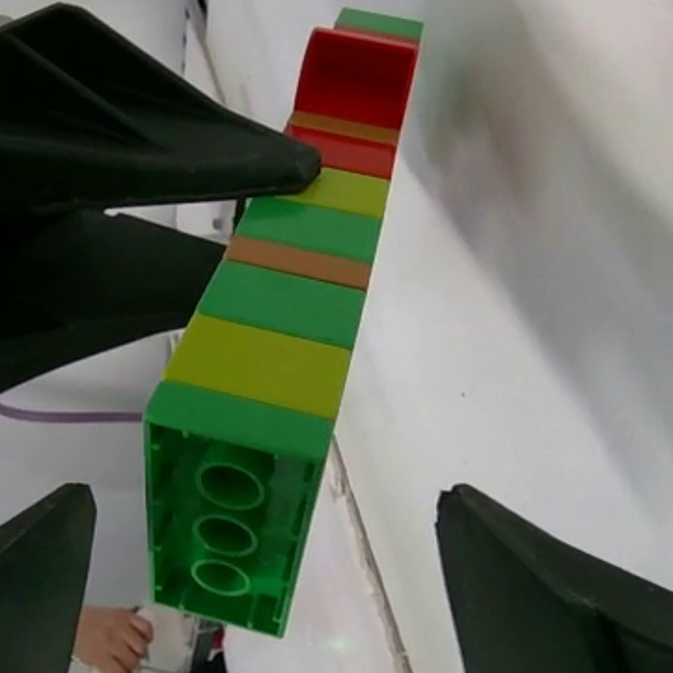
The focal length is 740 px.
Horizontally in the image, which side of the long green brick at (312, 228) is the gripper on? left
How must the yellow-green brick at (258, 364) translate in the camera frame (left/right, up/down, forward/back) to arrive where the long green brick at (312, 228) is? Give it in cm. 1 right, then 3 up, then 3 forward
